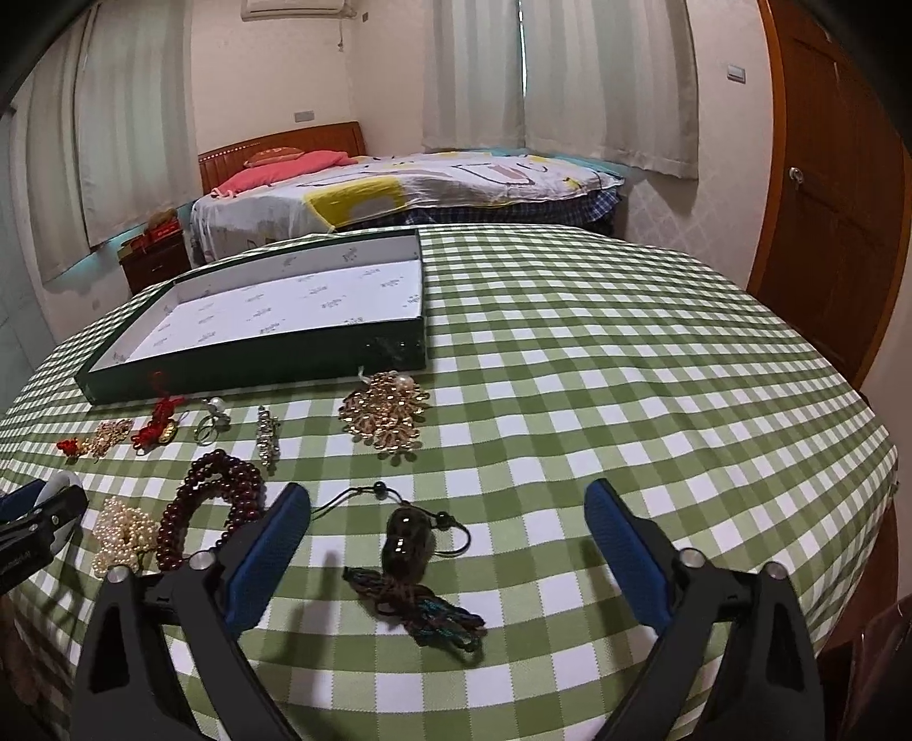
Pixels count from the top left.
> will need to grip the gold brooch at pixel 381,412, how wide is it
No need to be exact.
4 cm
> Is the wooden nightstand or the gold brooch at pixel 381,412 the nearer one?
the gold brooch
